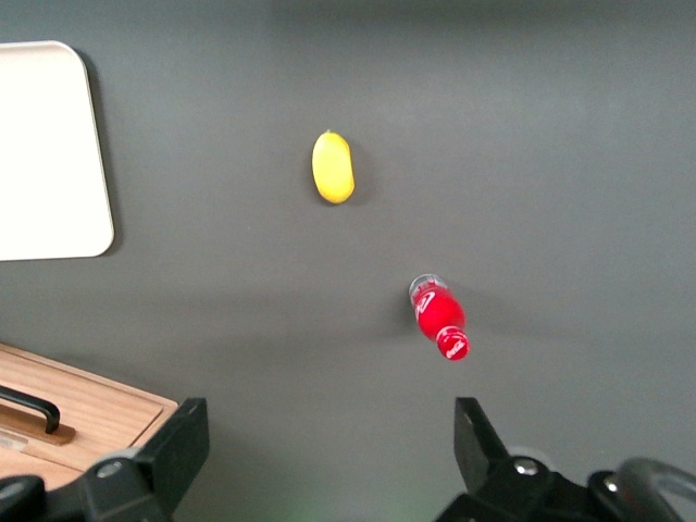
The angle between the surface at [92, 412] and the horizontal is 85 deg.
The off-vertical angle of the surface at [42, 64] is 90 deg.
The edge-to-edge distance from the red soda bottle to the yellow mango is 0.138 metres.
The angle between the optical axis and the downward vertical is 12 deg.
